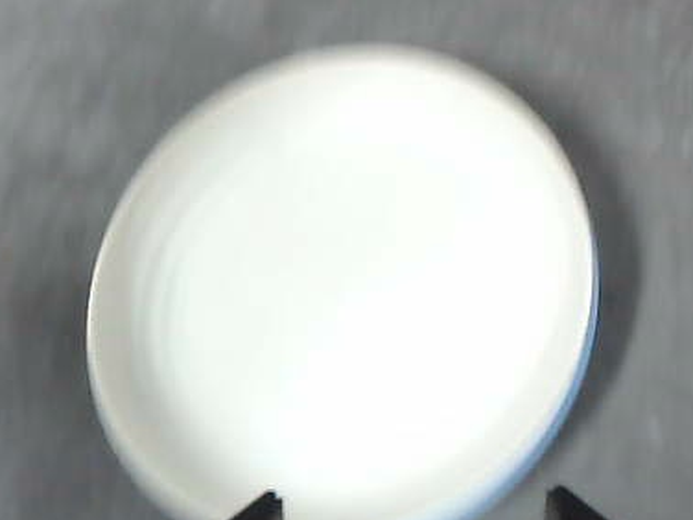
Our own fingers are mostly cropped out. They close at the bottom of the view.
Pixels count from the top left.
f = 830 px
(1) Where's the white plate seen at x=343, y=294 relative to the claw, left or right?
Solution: Hmm, left.
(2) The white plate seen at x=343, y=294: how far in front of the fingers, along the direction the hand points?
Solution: About 0.219 meters.
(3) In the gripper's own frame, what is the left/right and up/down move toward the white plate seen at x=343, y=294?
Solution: Go 0.028 meters left and 0.042 meters down.
